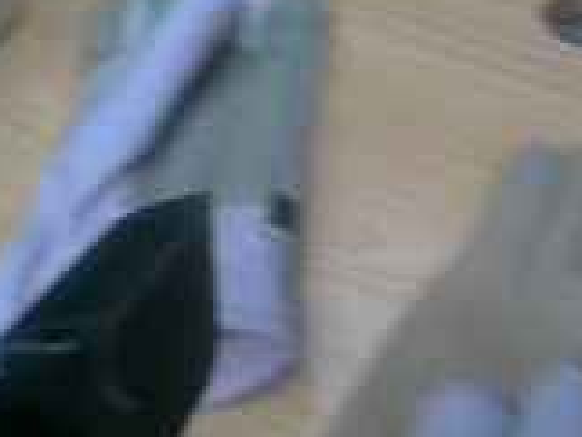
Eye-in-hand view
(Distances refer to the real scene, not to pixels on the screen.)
<question>Could you work out the distance between pixel column 88, row 113 and pixel column 497, row 388? No need to be exact.</question>
<answer>Around 19 centimetres.</answer>
<question>From this vantage point, how far off is pixel column 406, row 5? No need to be exact.</question>
<answer>Around 39 centimetres.</answer>
<question>Could you tell me how far apart pixel column 334, row 178 and pixel column 406, row 5 really are? No need to be exact.</question>
<answer>Around 12 centimetres.</answer>
<question>Find the distance between pixel column 384, row 182 and pixel column 48, row 128. No need to be exact.</question>
<answer>Around 16 centimetres.</answer>
<question>Distance of pixel column 88, row 113 from the lens? No need to be exact.</question>
<answer>Around 32 centimetres.</answer>
<question>Compare the depth of pixel column 497, row 388 and pixel column 48, row 128; which is closer to the camera?</question>
<answer>Pixel column 497, row 388.</answer>
<question>How far away does pixel column 384, row 182 sit from the point where this was shot? No need to be exact.</question>
<answer>Around 32 centimetres.</answer>
<question>Need depth of pixel column 298, row 326 from the camera. No need to be exact.</question>
<answer>Around 29 centimetres.</answer>
